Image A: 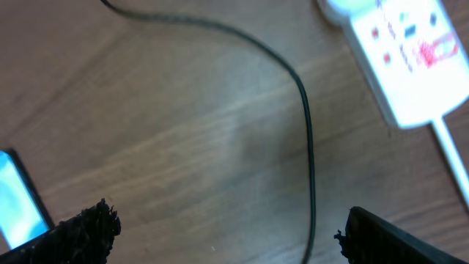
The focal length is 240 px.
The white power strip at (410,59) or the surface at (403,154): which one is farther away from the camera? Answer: The surface at (403,154) is deeper.
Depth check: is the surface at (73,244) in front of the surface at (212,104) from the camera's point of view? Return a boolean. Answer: True
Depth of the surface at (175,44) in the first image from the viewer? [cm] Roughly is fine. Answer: That's 25cm.
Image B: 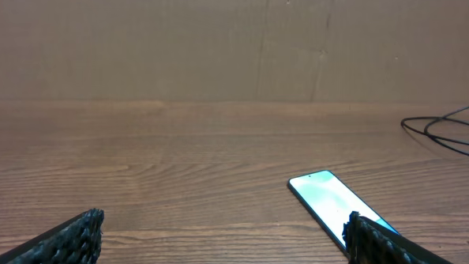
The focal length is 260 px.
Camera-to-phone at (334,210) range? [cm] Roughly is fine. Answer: Roughly 32cm.
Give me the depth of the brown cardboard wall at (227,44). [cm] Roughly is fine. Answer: It's about 57cm away.
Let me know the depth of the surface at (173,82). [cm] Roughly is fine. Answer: 59cm from the camera.
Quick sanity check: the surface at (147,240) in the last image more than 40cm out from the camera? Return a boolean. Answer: False
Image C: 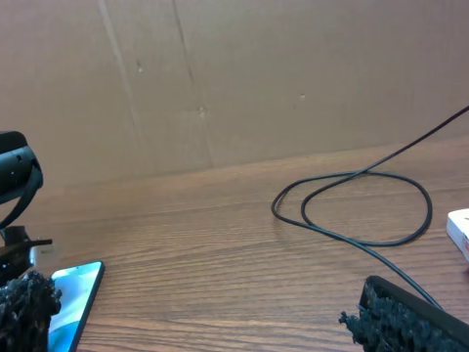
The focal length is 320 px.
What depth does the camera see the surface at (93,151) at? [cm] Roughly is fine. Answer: 68cm from the camera.
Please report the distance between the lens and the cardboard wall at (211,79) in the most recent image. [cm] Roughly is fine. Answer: Estimated at 58cm.
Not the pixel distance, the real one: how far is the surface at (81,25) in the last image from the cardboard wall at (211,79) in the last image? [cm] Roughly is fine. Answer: Just about 27cm.
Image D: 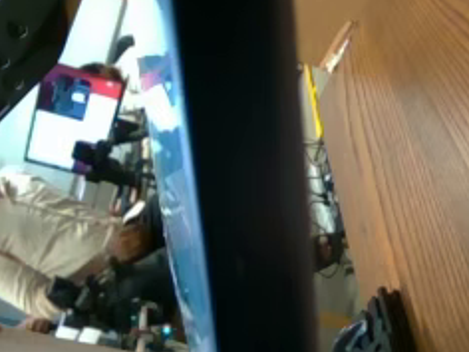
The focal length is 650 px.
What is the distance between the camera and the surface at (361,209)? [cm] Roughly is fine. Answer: Its depth is about 72cm.
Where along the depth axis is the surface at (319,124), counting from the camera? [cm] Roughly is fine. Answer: 95cm.
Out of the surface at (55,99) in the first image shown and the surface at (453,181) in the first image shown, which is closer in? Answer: The surface at (453,181) in the first image shown is closest.
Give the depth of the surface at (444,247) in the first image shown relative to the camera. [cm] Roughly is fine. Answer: Approximately 22cm.
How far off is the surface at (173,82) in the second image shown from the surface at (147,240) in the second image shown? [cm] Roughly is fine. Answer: It comes to 39cm.
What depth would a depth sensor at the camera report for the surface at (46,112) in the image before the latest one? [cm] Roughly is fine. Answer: Around 66cm.
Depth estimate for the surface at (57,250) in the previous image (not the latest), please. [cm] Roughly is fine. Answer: I'd say 49cm.
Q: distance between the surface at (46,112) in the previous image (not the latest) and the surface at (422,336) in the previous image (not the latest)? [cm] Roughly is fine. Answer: 77cm
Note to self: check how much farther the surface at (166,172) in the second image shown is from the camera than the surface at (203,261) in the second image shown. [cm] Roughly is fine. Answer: 12cm more distance.
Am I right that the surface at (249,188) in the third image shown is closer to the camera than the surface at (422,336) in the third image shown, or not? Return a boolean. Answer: False
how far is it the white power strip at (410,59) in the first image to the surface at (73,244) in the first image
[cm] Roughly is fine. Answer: Somewhere around 24cm.
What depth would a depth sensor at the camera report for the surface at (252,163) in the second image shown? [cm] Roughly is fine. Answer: 41cm or so.
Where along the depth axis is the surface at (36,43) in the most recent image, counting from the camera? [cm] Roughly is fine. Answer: About 23cm.
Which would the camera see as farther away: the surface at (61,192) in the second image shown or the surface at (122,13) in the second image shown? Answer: My answer is the surface at (122,13) in the second image shown.
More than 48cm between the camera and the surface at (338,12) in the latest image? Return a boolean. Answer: True
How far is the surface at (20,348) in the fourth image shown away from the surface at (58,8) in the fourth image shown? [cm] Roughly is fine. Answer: They're about 23cm apart.
